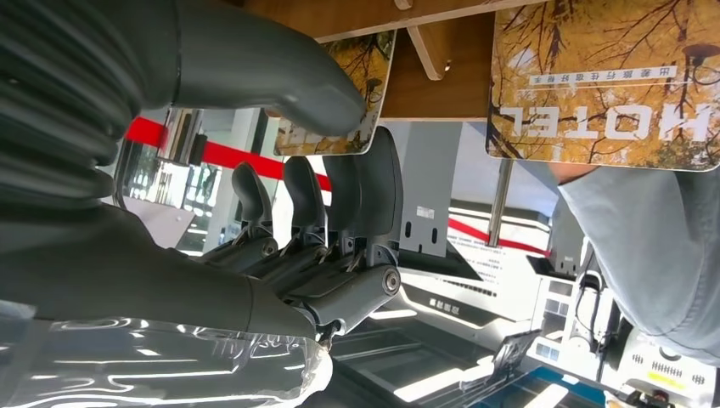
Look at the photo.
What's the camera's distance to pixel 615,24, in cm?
8.3 centimeters
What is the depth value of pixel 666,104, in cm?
7.9 centimeters
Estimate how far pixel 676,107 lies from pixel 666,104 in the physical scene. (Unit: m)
0.002 meters
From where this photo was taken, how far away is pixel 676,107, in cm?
7.8 centimeters
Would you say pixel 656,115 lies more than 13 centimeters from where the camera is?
no
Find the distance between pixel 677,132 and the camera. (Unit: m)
0.078 meters
